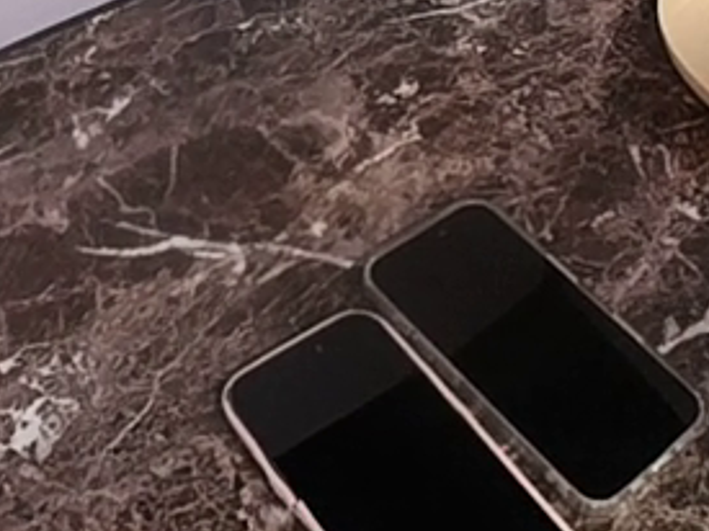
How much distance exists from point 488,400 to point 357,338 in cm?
5.9

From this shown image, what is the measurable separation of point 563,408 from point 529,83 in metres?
0.208

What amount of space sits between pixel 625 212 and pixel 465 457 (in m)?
0.162

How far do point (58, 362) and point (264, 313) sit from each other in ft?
0.305

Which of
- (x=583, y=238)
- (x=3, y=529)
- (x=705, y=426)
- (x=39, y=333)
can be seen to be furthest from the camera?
(x=583, y=238)

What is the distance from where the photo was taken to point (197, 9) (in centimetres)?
52.2

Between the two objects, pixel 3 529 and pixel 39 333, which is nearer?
pixel 3 529

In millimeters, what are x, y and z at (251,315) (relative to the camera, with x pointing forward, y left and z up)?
(383, 45, -22)

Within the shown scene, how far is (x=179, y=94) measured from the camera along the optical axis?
47.2 cm

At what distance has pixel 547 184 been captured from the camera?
43.0 centimetres

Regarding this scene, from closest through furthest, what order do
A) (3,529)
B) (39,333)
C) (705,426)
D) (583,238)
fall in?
1. (3,529)
2. (705,426)
3. (39,333)
4. (583,238)

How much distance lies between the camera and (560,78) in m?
0.481

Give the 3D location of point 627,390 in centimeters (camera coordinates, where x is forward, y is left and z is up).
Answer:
(34.8, -11.1, -5.2)

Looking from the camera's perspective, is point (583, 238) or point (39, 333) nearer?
point (39, 333)

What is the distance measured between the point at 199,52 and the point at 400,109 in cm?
12.4

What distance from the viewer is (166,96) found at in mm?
473

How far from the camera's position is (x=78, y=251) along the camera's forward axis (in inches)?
15.96

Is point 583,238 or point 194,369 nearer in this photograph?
point 194,369

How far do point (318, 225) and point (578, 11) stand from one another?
233 millimetres

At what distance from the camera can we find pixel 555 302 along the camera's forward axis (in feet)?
1.232

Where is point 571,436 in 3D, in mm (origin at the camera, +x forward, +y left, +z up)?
(336, -84, -68)

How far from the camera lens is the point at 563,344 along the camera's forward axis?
1.187 feet

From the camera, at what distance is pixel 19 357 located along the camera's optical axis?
369 millimetres
